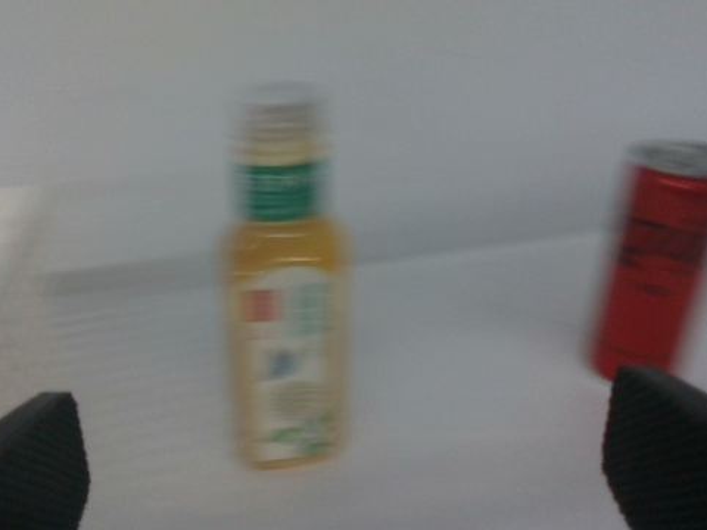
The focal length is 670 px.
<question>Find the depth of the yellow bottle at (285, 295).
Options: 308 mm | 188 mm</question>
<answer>308 mm</answer>
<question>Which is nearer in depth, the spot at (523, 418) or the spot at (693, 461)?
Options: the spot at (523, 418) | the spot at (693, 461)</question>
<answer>the spot at (693, 461)</answer>
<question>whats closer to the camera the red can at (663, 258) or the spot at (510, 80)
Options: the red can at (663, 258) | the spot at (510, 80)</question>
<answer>the red can at (663, 258)</answer>
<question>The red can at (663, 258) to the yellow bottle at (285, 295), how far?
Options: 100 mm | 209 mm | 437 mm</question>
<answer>209 mm</answer>
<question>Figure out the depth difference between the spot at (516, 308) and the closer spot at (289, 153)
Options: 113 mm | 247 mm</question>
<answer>247 mm</answer>
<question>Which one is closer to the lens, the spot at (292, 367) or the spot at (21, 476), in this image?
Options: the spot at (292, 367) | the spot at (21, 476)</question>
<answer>the spot at (21, 476)</answer>
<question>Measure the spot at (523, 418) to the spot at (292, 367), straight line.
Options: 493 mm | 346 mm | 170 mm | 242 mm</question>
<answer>170 mm</answer>
